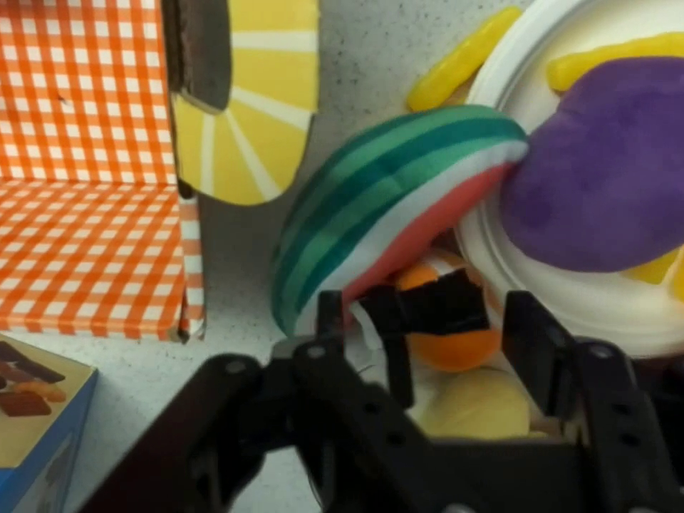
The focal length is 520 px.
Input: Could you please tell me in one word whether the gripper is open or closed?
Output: Open
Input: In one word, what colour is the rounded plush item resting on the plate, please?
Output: Purple
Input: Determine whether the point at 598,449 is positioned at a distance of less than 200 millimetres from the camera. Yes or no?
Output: Yes
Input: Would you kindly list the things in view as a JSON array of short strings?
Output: ["black gripper", "watermelon slice plush", "purple plush item", "white plate", "yellow stick-shaped items", "orange rounded item", "pale yellow item", "orange and white checkered box", "yellow cutout with white stripes", "blue box with a food picture", "speckled light surface"]
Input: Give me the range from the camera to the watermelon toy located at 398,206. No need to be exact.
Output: That's 179 millimetres.
